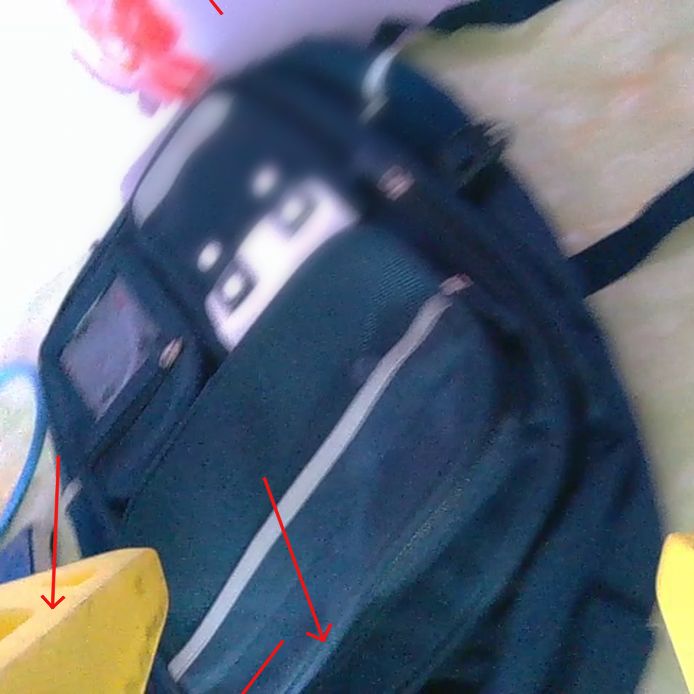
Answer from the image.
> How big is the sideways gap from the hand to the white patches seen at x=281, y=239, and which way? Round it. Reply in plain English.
Just about 7 centimeters to the left.
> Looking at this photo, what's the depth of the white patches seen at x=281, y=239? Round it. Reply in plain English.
It's 33 centimeters away.
